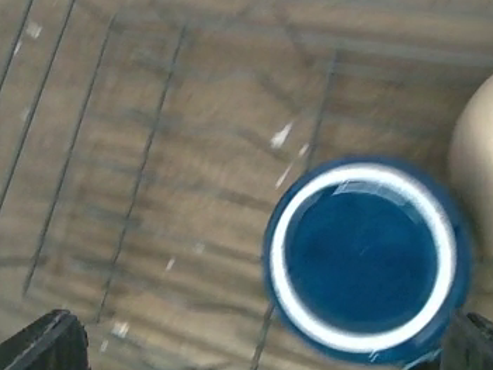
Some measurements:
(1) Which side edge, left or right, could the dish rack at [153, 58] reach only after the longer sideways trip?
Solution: right
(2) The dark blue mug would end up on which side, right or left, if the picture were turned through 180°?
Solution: left
